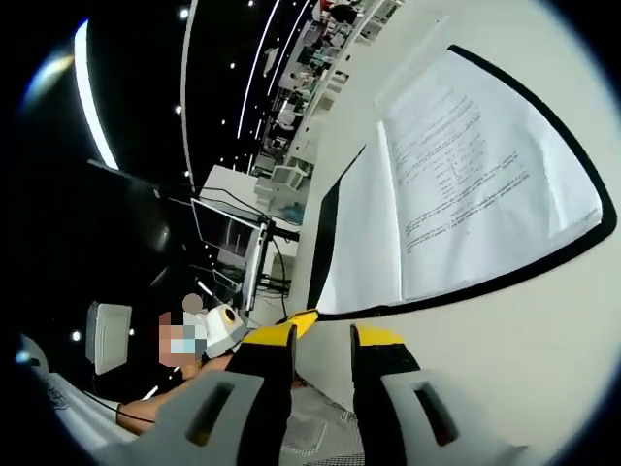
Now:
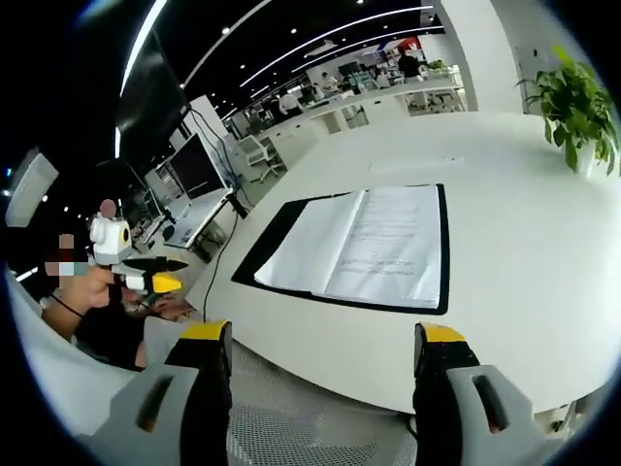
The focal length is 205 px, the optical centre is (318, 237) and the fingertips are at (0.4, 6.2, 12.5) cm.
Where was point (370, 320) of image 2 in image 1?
[497, 313]
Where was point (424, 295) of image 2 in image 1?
[574, 210]
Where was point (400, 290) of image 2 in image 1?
[527, 225]
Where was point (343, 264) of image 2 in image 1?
[410, 232]
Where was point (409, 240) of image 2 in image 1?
[479, 126]
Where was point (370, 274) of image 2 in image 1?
[458, 225]
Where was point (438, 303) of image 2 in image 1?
[601, 211]
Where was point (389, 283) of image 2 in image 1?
[499, 222]
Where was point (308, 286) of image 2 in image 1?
[378, 297]
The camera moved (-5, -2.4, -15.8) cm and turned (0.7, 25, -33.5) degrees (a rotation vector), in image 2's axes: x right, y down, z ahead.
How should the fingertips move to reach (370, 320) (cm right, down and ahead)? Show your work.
Match in image 1: (497, 313)
Lens distortion: too large to triangulate
Depth ≈ 27.3 cm
Right of the camera ≈ 7.4 cm
Down from the camera ≈ 12.1 cm
Offset = (right, down, depth) − fingertips = (7.4, 12.1, 27.3) − (0.4, 6.2, 12.5) = (7.0, 5.9, 14.8) cm
Would closing now pinch that exact spot? no
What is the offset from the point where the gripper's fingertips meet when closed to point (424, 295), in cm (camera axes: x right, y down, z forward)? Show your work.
Match in image 1: (574, 210)
Lens distortion: too large to triangulate
Depth ≈ 25.0 cm
Right of the camera ≈ 14.6 cm
Down from the camera ≈ 8.1 cm
Offset = (right, down, depth) − fingertips = (14.6, 8.1, 25.0) − (0.4, 6.2, 12.5) = (14.2, 1.9, 12.5) cm
Would closing now pinch that exact spot? no
